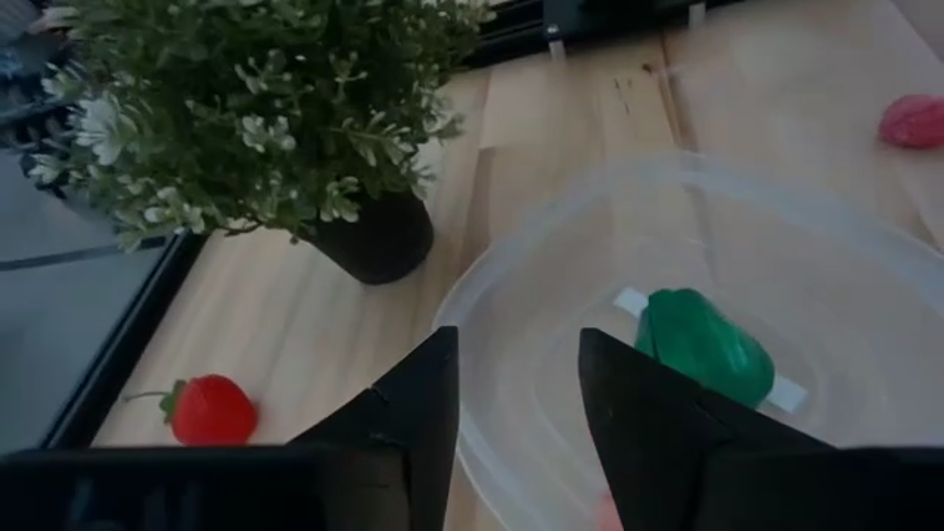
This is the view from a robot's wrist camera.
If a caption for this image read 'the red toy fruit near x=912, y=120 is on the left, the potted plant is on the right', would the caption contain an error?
yes

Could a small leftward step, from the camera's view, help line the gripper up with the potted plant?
yes

